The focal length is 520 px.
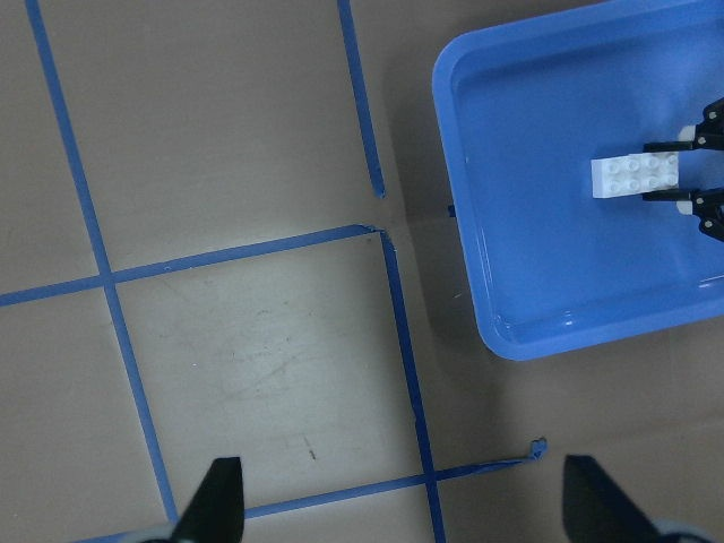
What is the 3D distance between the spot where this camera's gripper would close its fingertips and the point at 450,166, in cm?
29.3

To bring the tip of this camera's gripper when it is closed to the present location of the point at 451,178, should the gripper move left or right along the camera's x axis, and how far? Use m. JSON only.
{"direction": "right", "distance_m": 0.056}

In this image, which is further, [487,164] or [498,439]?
[498,439]

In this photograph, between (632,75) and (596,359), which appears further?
(596,359)

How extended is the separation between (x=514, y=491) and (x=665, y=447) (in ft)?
0.487

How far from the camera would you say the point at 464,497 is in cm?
49.1

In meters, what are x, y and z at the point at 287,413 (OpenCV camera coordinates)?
(-0.069, 0.126, 0.471)

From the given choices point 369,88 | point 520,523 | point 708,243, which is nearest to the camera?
point 369,88

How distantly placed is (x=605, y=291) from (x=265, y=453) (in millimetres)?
337

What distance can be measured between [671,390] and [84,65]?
22.83 inches

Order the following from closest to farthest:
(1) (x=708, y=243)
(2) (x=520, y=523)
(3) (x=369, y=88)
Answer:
1. (3) (x=369, y=88)
2. (1) (x=708, y=243)
3. (2) (x=520, y=523)

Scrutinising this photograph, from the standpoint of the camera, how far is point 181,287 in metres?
0.450

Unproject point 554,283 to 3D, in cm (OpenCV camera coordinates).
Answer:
(16.7, 0.8, 46.1)

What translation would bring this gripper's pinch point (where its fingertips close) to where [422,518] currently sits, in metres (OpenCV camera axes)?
(0.042, 0.173, 0.333)

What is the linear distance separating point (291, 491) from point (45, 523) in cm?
22.7

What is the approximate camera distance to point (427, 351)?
468mm

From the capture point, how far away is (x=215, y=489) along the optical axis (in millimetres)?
124

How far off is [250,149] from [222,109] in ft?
0.128

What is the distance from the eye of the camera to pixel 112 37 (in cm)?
41.6

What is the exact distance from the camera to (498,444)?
0.484 m

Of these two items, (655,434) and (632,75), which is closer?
(632,75)

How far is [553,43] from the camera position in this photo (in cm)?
41.8

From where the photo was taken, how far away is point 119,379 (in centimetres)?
46.0

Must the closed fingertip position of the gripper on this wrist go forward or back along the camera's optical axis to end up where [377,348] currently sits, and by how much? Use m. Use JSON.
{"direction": "forward", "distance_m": 0.305}

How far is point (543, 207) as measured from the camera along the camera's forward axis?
1.475ft

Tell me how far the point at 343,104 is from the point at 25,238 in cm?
28.8

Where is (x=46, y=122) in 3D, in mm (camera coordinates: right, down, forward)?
(-257, -122, 424)
